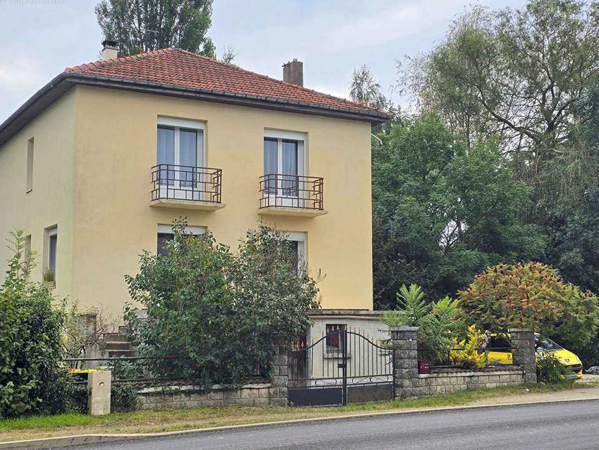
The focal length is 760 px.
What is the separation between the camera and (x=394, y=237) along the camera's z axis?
90.5 ft

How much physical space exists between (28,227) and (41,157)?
2.41 m

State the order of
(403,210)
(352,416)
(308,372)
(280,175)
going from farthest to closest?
1. (403,210)
2. (280,175)
3. (308,372)
4. (352,416)

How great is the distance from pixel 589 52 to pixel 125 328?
24918 millimetres

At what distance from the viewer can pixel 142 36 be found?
3718cm

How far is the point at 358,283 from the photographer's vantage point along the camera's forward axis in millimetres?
23889

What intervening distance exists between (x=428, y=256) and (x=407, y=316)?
32.9 ft

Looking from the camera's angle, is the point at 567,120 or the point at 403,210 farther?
the point at 567,120

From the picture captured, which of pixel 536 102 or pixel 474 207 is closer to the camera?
pixel 474 207

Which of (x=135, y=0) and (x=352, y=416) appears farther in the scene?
(x=135, y=0)

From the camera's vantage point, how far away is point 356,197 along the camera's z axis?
2422cm

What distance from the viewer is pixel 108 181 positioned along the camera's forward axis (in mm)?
20705

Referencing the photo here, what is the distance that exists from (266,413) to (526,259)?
17.6 meters

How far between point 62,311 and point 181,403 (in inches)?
111

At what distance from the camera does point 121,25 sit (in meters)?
37.2

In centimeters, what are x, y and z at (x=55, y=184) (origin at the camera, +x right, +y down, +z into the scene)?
(-695, -117, 2165)

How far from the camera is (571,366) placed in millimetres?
21443

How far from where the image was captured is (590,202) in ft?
97.5

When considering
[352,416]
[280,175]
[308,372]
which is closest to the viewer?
[352,416]

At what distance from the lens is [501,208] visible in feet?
94.4

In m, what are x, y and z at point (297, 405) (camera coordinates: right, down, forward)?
(-0.04, 3.69, 15.68)

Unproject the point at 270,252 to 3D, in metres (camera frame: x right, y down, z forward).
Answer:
(-0.63, 0.58, 16.37)

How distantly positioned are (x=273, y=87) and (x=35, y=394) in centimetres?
1345
